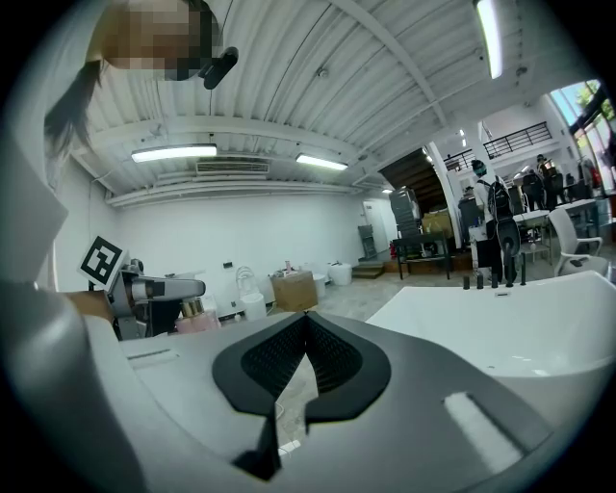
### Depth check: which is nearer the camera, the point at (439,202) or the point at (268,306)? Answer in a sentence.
Comparing how far the point at (439,202) and the point at (268,306) are from the camera, the nearer is the point at (268,306).

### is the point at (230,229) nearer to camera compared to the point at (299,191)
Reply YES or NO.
YES

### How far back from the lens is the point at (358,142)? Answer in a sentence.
The point at (358,142) has a depth from the camera of 230 cm.

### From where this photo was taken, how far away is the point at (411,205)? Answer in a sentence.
Along the camera's viewing axis, the point at (411,205) is 273 cm out.

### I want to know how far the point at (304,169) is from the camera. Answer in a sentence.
The point at (304,169) lies at roughly 301 cm from the camera.

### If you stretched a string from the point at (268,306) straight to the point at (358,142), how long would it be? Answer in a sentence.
Measured point to point, the point at (268,306) and the point at (358,142) are 358 cm apart.

